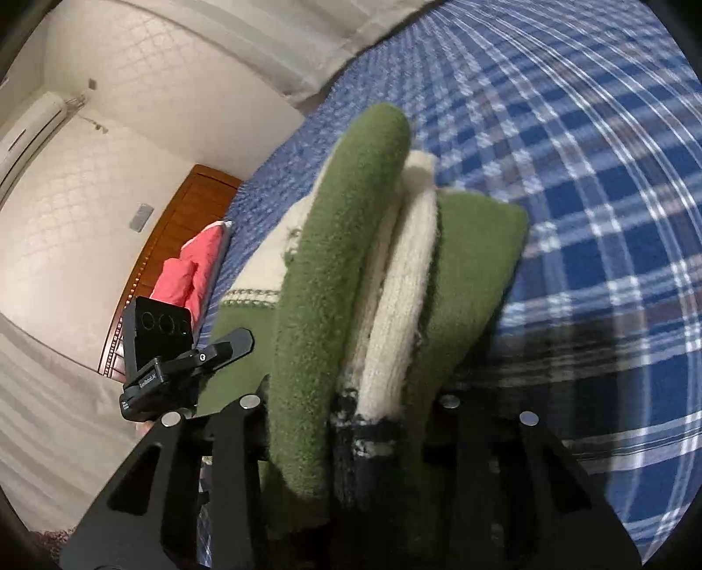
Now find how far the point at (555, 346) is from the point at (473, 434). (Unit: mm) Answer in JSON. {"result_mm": 62}
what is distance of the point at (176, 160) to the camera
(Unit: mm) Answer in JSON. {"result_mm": 1268}
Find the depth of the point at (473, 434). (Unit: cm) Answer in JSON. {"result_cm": 6.1}
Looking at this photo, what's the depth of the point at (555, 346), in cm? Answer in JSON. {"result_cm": 8.9}
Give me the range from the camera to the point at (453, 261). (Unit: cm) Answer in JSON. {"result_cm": 11.2}
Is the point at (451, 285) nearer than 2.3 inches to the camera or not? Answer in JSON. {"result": false}
